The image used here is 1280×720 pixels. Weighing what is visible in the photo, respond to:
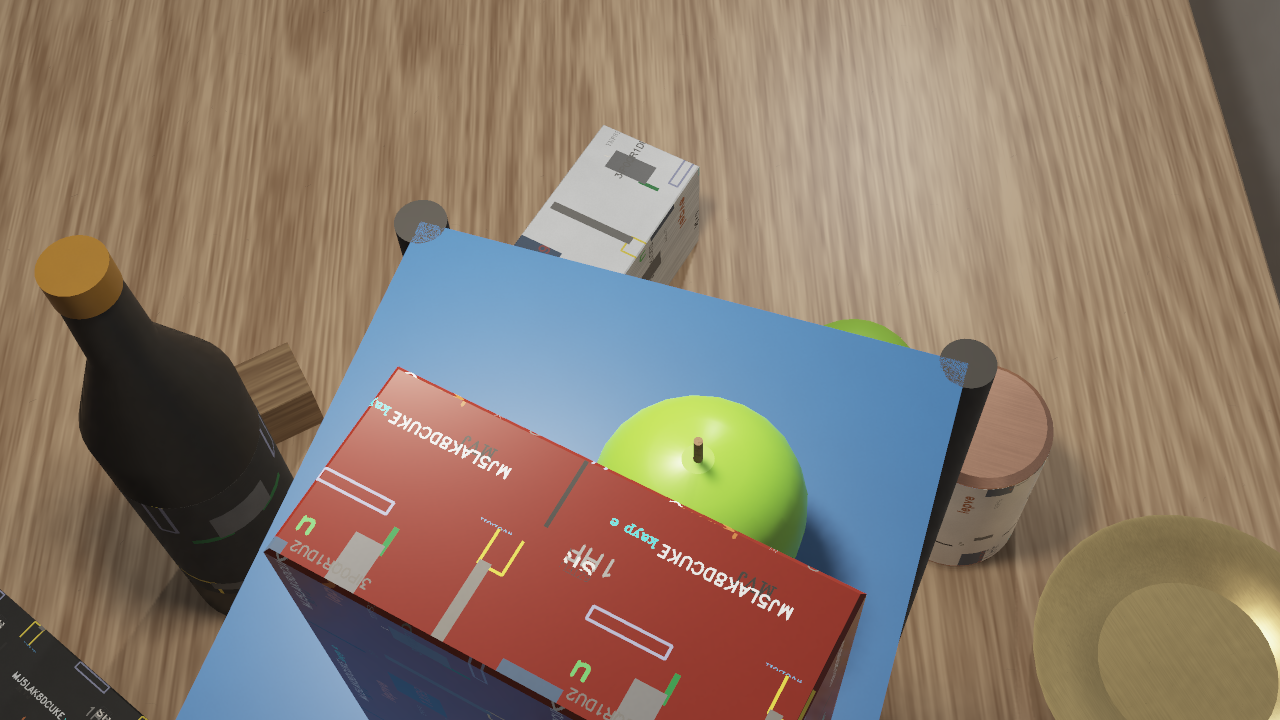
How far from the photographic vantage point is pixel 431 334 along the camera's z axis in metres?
0.474

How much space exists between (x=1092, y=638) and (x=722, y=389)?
0.439 meters

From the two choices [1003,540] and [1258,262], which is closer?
[1003,540]

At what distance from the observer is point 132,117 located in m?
1.025

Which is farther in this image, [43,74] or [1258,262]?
[43,74]

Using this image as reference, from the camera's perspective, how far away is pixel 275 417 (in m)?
0.868

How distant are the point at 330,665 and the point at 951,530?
45.6cm

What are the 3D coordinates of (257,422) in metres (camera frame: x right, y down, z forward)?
(-0.188, 0.031, 0.723)

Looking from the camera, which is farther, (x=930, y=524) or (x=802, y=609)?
(x=930, y=524)

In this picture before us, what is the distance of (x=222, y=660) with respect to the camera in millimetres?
420

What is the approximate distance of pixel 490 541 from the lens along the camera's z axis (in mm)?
232

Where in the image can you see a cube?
(280,393)

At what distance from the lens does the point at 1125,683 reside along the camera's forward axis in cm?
79.8

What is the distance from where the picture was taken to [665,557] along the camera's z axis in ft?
0.755

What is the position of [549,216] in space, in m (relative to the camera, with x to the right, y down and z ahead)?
(-0.054, -0.085, 0.875)

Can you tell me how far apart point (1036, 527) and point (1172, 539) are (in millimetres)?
74

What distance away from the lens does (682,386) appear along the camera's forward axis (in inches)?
18.16
